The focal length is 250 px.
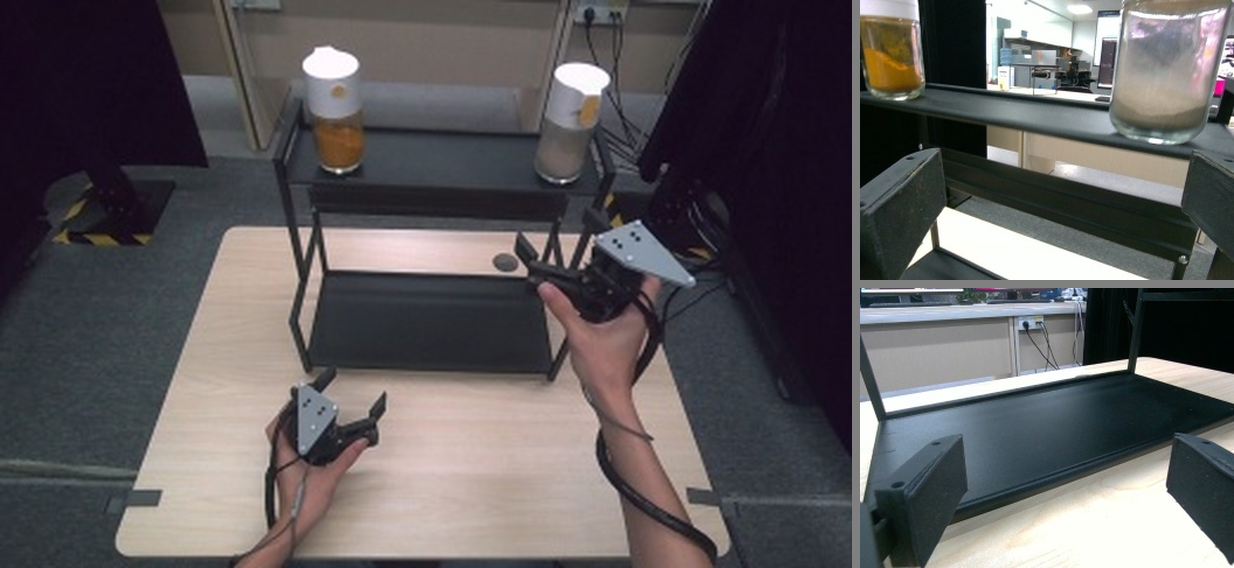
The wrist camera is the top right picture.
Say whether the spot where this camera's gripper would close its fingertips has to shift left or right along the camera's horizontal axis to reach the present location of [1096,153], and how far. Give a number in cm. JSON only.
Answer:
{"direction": "right", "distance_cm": 27.2}

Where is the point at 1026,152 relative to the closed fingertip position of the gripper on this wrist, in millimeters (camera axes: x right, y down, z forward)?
(-142, 73, 1575)

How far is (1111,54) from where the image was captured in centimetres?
191.7

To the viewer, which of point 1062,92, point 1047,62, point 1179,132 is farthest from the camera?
point 1047,62

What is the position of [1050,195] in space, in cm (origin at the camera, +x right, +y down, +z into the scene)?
(0.4, 6.0, 27.3)

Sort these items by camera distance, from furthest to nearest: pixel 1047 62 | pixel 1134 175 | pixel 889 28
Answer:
pixel 1047 62 > pixel 1134 175 > pixel 889 28

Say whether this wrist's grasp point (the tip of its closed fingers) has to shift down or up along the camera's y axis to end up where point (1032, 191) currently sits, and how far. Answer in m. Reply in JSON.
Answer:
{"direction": "down", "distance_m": 0.049}

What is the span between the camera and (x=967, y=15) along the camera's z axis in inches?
50.83

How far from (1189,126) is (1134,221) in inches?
5.25

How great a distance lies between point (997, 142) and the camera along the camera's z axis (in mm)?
1789

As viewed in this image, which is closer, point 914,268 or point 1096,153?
point 914,268

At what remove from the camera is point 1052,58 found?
4.706m

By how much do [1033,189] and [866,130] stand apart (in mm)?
1209

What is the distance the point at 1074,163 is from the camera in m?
1.519

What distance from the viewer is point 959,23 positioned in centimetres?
130.4

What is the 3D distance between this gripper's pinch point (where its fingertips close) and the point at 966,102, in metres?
0.166

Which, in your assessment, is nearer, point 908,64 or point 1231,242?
point 1231,242

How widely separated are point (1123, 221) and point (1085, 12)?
5.923 meters

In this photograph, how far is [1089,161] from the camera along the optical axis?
147.1 cm

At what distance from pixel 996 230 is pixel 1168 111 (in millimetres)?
440

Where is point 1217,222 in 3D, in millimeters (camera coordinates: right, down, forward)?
(53, 26, 81)

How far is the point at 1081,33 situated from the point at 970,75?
16.351 ft

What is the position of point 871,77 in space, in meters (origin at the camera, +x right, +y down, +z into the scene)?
(-0.170, -0.060, 0.237)

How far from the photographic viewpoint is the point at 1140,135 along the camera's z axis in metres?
0.146

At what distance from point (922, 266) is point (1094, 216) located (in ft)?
0.997

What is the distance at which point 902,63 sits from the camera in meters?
0.239

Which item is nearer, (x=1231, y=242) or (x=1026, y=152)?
(x=1231, y=242)
